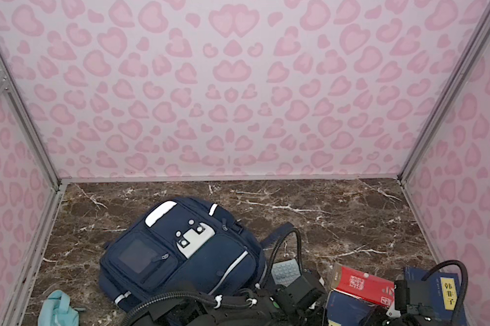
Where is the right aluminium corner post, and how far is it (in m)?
(473, 50), 0.905 m
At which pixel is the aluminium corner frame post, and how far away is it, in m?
(2, 72), 0.932 m
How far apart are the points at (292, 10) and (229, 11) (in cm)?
14.8
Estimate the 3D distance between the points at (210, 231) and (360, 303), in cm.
43.1
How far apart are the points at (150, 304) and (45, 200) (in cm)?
90.7
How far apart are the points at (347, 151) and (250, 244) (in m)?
0.47
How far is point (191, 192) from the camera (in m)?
1.20
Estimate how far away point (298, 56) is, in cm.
95.7
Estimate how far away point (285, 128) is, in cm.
112.6
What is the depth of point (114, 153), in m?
1.19
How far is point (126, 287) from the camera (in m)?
0.93
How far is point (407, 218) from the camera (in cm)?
112.1
